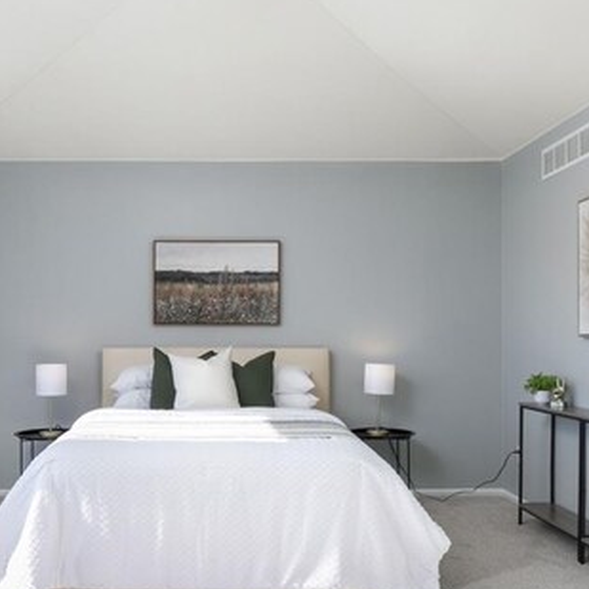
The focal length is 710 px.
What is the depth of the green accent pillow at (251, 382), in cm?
480.5
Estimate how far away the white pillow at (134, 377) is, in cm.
489.8
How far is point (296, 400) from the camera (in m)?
4.85
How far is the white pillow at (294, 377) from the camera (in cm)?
492.6
